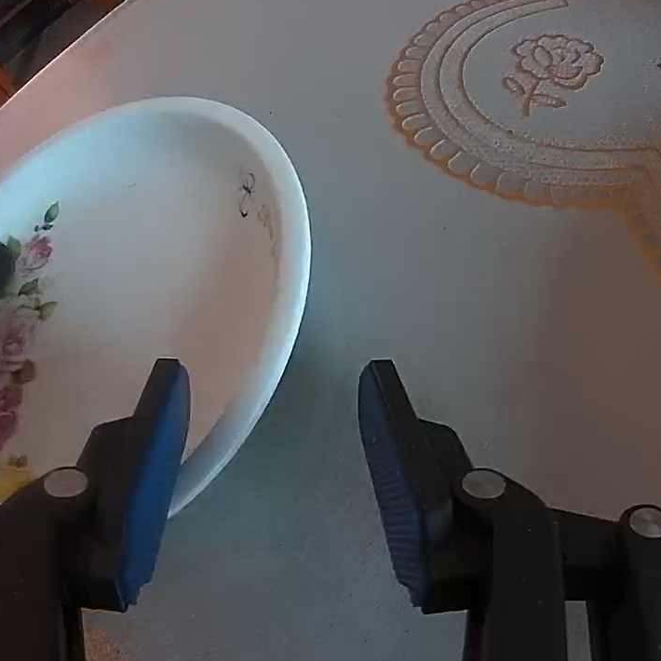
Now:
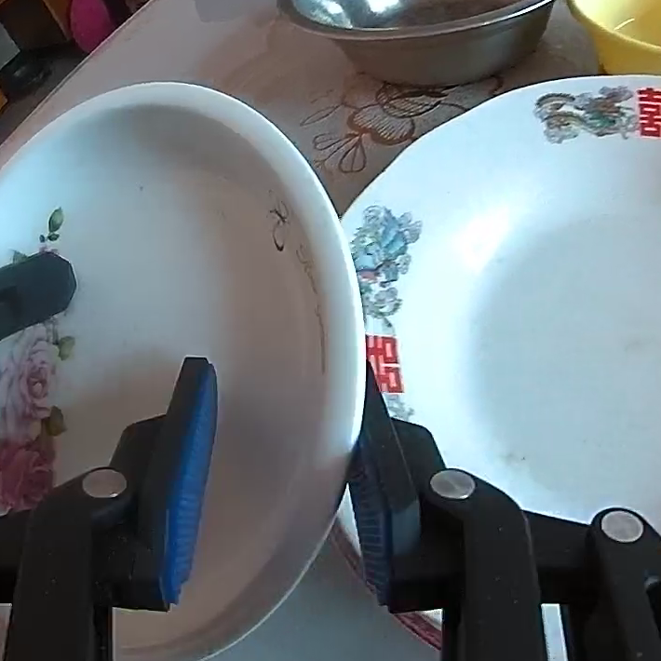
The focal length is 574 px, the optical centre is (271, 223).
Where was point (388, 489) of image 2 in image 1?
on the gripper
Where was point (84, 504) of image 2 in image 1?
on the gripper
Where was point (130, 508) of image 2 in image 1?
on the gripper
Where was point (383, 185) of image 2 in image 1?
out of view
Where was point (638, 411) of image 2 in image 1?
out of view
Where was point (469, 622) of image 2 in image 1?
on the gripper
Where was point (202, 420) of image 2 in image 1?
on the gripper
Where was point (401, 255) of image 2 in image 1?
out of view
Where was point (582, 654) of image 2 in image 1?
on the gripper
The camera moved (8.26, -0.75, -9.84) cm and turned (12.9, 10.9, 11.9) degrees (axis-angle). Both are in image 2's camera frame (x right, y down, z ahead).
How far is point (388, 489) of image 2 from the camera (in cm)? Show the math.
Match in image 1: it moves with the camera, so can't triangulate
Depth ≈ 7.7 cm
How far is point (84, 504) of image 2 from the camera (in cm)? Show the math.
Match in image 1: it moves with the camera, so can't triangulate
Depth ≈ 7.2 cm
